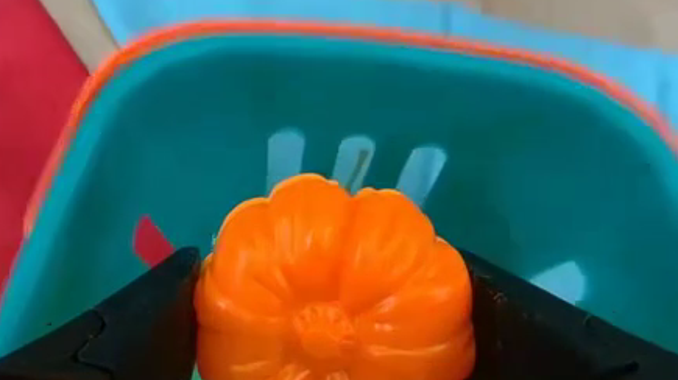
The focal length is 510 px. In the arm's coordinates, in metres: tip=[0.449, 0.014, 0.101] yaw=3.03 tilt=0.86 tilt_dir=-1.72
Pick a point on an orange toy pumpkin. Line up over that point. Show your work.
Orange toy pumpkin: pixel (332, 315)
Spot straight below the gripper: (327, 276)
Offset right in the image ≈ -0.002 m
Offset up in the image ≈ -0.014 m
Image right, in the arm's axes = (cos(yaw), sin(yaw)) = (cos(3.03), sin(3.03)) = (-0.994, 0.111)
Image up, in the arm's axes = (-sin(yaw), cos(yaw)) = (-0.111, -0.994)
Move = offset right × image right + offset up × image up = -0.002 × (-0.994, 0.111) + (-0.014) × (-0.111, -0.994) = (0.004, 0.014) m
Target = tip + move = (0.449, 0.014) + (0.004, 0.014) = (0.453, 0.028) m
Distance to move = √(0.004² + 0.014²) = 0.015 m
Lined up to begin with (within 0.02 m)? 0.015 < 0.02, so yes
